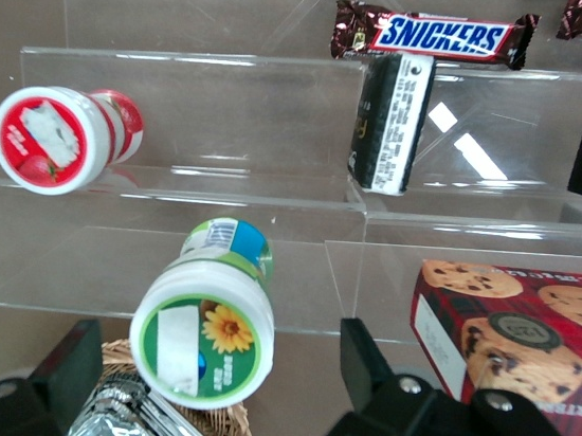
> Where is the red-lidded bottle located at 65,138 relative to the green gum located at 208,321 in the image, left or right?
left
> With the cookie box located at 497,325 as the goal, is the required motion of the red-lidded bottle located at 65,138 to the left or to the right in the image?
right
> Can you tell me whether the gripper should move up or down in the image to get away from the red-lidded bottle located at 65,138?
down
